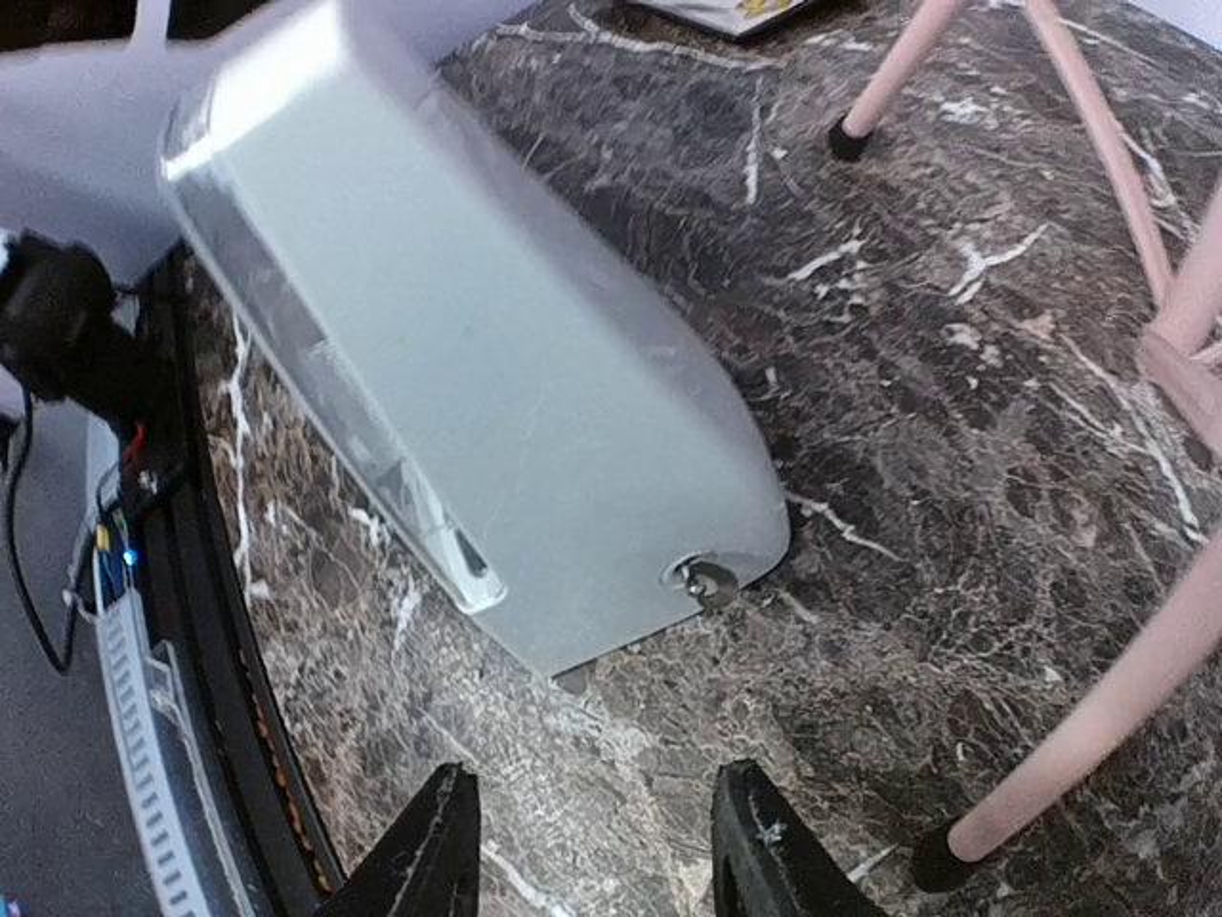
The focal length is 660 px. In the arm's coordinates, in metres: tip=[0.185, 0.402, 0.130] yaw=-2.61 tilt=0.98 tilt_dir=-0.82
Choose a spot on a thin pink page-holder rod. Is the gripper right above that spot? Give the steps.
Thin pink page-holder rod: pixel (1058, 42)
Where the gripper would land: (710, 786)
Error right in the image ≈ 0.156 m
Error up in the image ≈ 0.187 m
Image right, in the arm's axes = (cos(yaw), sin(yaw)) = (cos(-2.61), sin(-2.61)) = (-0.862, -0.507)
Image up, in the arm's axes = (-sin(yaw), cos(yaw)) = (0.507, -0.862)
Move = error right * image right + error up * image up = 0.156 * (-0.862, -0.507) + 0.187 * (0.507, -0.862) = (-0.040, -0.240) m
New position = tip + move = (0.185, 0.402) + (-0.040, -0.240) = (0.145, 0.162) m
Distance to move = sqrt((-0.040)^2 + (-0.240)^2) = 0.243 m
Lined up (within 0.02 m)? 0.243 >= 0.02, so no
